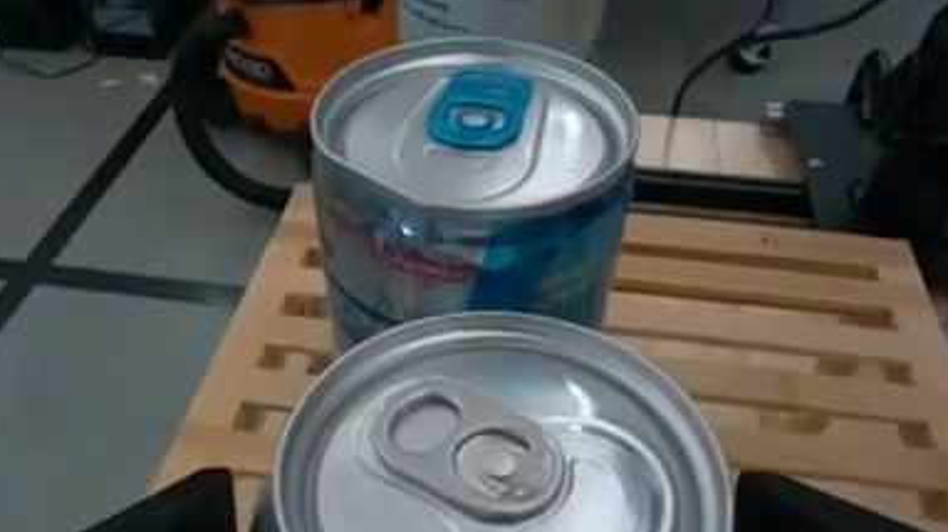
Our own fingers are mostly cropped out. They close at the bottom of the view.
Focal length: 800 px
Aiming the end effector at the Diet Coke can near x=498, y=478 requires, in the camera image, a move up.
Right now, the blue-topped can near x=471, y=132 is two inches from the gripper tips.
